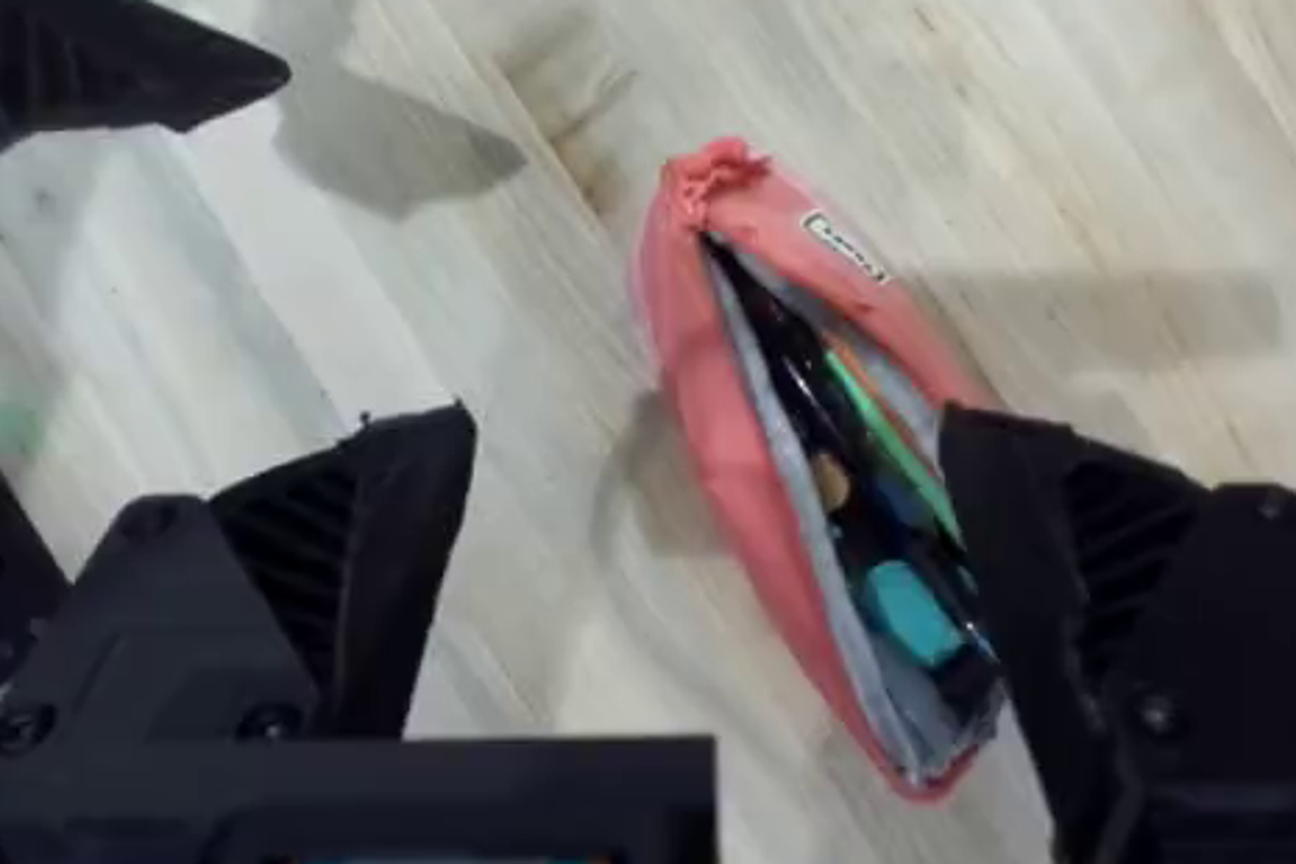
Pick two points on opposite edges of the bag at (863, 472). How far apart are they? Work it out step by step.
Real size: about 21.7 cm
Opposite edges: (697, 154), (994, 723)
Size in the image = sqrt((994 - 697)^2 + (723 - 154)^2) = 642 px
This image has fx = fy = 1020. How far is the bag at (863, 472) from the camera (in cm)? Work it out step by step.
Distance from the camera = focal length * real size / size in the image = 1020 * 21.7 / 642 = 34.5 cm
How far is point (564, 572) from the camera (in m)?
0.417
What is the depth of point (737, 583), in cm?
40.6
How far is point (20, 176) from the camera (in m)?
0.444
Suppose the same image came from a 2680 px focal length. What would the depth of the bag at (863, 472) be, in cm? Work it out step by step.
Distance from the camera = focal length * real size / size in the image = 2680 * 21.7 / 642 = 90.6 cm
